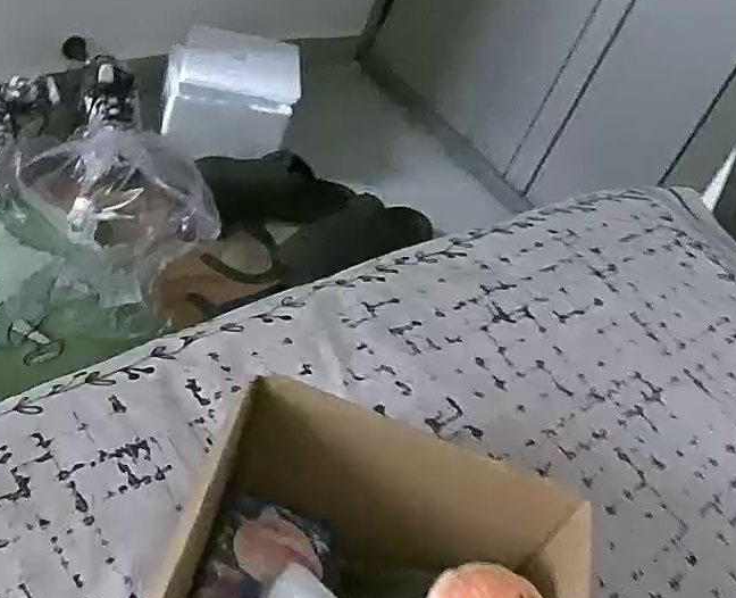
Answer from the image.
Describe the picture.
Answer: An open cardboard box with a few items inside sits on a white cloth with dark marks, with bags, dark shoe-like items and a white box on the floor behind.
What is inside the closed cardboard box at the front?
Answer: It's open, not closed; it holds a round orange item and others.
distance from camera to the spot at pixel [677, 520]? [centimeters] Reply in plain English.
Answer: The distance from the camera to the spot at pixel [677, 520] is 47.3 centimetres.
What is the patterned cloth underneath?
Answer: The patterned cloth is under the open cardboard box.
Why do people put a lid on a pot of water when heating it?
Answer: The lid keeps heat in, so the water boils sooner.
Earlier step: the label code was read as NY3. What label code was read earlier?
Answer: The code was NY3.
